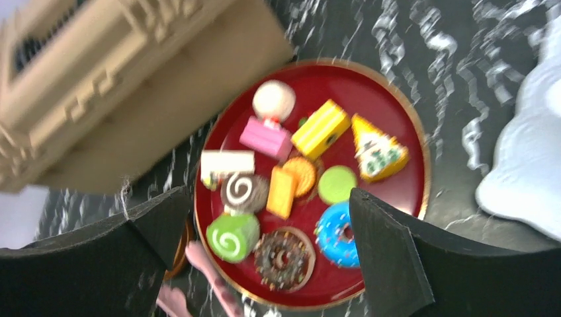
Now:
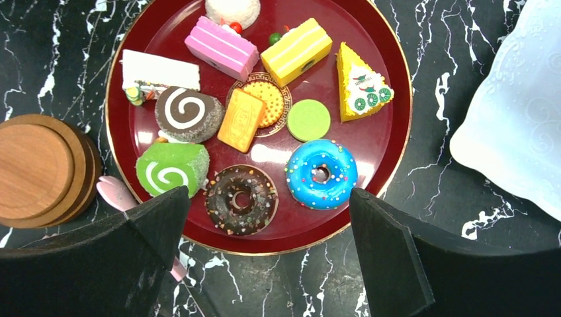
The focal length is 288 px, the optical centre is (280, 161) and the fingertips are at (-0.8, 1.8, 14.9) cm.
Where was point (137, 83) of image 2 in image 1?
[210, 174]
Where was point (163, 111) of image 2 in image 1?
[225, 192]
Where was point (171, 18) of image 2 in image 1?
[235, 122]
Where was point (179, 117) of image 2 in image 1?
[235, 195]
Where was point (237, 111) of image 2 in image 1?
[277, 185]
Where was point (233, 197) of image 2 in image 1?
[277, 257]
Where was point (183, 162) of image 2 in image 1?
[235, 228]
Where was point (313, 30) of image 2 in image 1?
[330, 109]
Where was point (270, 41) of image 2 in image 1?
[299, 125]
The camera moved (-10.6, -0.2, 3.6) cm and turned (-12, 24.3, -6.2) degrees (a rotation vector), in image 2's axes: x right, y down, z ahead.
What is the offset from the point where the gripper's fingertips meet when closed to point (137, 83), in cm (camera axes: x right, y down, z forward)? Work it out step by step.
In image 1: (210, 174)
Lens distortion: small
With the camera's turn undone = (210, 174) rotated by (12, -24.3, 6.2) degrees = (55, 91)
Disparity in x = 55 − 137 = -82 px
Pixels from centre = 55 − 280 = -225 px
Depth = (focal length × move right − pixels from centre × move ahead) / disparity = (288 × (-10.6) − (-225) × 3.6) / (-82) = (-3052.8 − (-810)) / (-82) = -2242.8 / (-82) = 27.4 cm
Right of the camera ≈ -13.8 cm
Down from the camera ≈ -7.5 cm
Offset = (right, down, depth) − fingertips = (-13.8, -7.5, 27.4) − (-0.8, 1.8, 14.9) = (-13.0, -9.3, 12.5) cm
Would the fingertips close on that exact spot? no
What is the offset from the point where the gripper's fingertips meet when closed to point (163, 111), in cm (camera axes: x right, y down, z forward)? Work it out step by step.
In image 1: (225, 192)
Lens distortion: small
With the camera's turn undone = (225, 192) rotated by (12, -24.3, 6.2) degrees = (77, 116)
Disparity in x = 77 − 163 = -86 px
Pixels from centre = 77 − 280 = -203 px
Depth = (focal length × move right − pixels from centre × move ahead) / disparity = (288 × (-10.6) − (-203) × 3.6) / (-86) = (-3052.8 − (-730.8)) / (-86) = -2322 / (-86) = 27.0 cm
Right of the camera = (x − centre x) × depth / focal length = (163 − 280) × 27.0 / 288 = -11.0 cm
Down from the camera = (y − centre y) × depth / focal length = (111 − 161) × 27.0 / 288 = -4.7 cm
Offset = (right, down, depth) − fingertips = (-11.0, -4.7, 27.0) − (-0.8, 1.8, 14.9) = (-10.2, -6.5, 12.1) cm
Would the fingertips close on that exact spot? no
